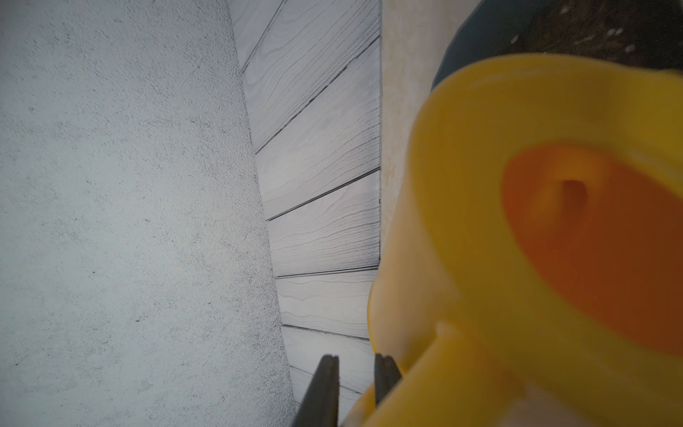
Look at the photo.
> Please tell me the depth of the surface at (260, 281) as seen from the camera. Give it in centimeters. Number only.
53.4
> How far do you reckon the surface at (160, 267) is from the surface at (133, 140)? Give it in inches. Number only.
8.2
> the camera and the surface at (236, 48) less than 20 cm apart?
No.
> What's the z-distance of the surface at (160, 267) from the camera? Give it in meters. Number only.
0.440
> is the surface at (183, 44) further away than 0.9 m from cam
No.
